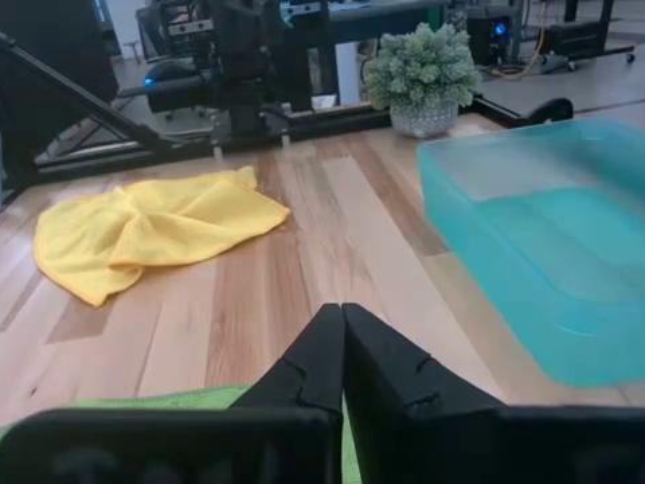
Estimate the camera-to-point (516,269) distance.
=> 10.6 inches
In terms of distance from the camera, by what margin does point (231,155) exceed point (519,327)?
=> 15.4 inches
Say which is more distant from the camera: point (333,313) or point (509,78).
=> point (509,78)
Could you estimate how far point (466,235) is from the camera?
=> 13.5 inches
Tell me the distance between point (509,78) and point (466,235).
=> 151.1 inches
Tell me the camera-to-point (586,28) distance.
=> 140.7 inches
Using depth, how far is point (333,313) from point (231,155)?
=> 24.2 inches
